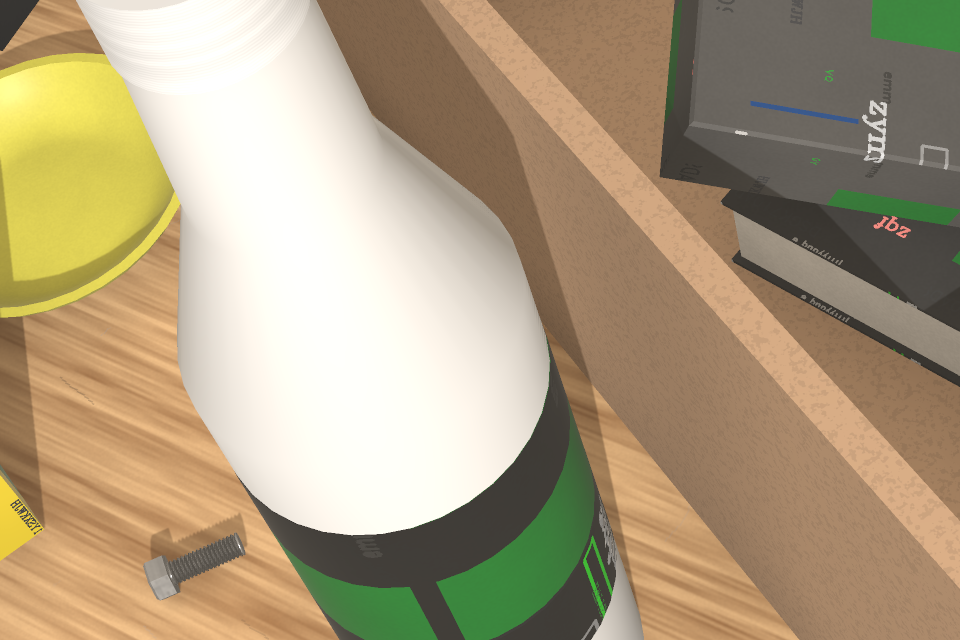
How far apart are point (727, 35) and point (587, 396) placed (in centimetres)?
10.0

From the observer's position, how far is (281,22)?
275 millimetres

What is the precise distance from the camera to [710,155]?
43.8 centimetres

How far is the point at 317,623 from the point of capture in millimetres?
474

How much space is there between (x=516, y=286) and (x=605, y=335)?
0.109 meters

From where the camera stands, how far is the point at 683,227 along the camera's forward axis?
1.197 feet

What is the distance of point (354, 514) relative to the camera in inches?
13.54

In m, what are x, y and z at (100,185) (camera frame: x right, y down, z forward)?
(-0.101, -0.036, 0.555)

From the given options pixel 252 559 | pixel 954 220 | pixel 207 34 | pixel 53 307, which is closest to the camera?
pixel 207 34

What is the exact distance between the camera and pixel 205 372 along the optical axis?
33.2cm

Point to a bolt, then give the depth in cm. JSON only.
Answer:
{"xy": [190, 565], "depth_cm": 48.2}

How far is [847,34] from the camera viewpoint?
17.27 inches

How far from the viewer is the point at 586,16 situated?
1.815 feet

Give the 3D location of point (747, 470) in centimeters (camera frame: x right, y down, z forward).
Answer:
(5.1, 2.9, 40.0)

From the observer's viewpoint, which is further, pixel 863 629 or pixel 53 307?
pixel 53 307

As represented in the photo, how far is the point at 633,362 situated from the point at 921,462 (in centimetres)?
7.3

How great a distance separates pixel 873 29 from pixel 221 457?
0.608 ft

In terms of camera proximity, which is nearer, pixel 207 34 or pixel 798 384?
pixel 207 34
